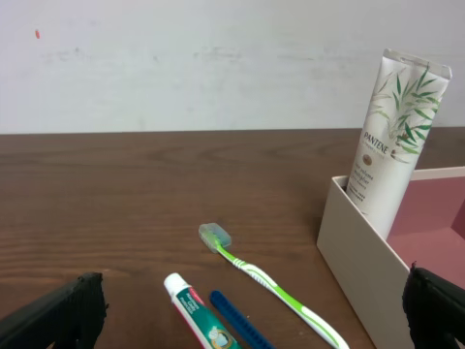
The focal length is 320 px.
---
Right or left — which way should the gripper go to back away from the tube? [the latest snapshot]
left
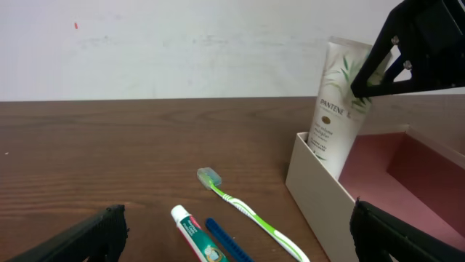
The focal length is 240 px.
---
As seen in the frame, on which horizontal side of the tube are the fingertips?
left
